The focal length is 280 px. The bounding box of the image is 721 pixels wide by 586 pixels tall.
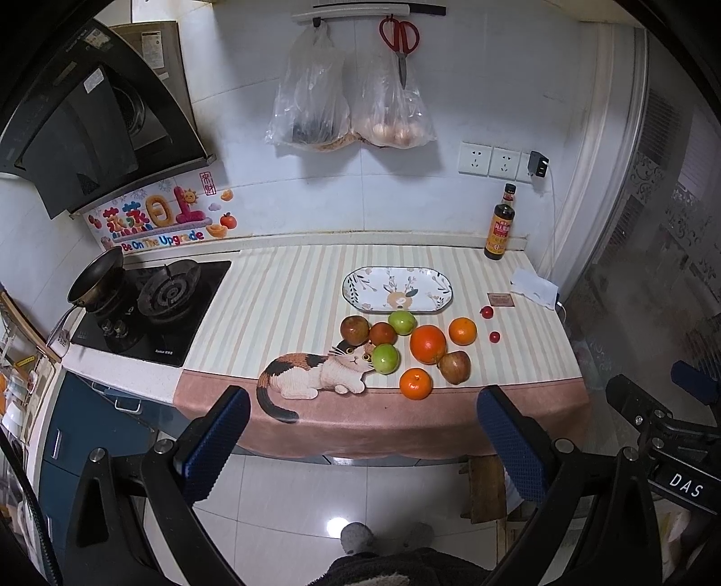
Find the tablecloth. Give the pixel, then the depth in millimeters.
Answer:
(288, 306), 691 millimeters

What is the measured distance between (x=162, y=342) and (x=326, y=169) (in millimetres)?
659

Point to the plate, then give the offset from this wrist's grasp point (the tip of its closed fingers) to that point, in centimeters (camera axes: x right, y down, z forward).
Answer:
(356, 288), offset (-1.5, -8.0, 57.9)

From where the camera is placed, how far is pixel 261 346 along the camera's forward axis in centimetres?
61.1

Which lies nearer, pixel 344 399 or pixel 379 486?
pixel 344 399

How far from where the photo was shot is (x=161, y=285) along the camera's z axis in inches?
29.13

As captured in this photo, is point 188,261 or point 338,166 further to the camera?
point 188,261

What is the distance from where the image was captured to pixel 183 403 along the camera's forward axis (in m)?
0.509

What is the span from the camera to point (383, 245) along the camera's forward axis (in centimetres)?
84.4

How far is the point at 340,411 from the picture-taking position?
0.505 metres

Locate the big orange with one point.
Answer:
(427,343)

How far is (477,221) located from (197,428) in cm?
86.2

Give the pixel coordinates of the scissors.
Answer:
(399, 33)

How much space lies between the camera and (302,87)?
417 millimetres

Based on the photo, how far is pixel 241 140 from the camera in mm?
595

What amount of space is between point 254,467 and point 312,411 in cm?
89.8

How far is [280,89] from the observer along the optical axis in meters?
0.409

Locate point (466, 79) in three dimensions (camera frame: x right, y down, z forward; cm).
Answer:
(24.7, -53.9, 45.4)

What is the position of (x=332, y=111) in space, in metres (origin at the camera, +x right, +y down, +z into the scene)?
(-0.065, -0.420, 0.485)

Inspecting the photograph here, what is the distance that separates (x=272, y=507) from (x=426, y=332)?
108.3 centimetres

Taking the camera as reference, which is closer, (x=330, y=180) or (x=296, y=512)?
(x=330, y=180)
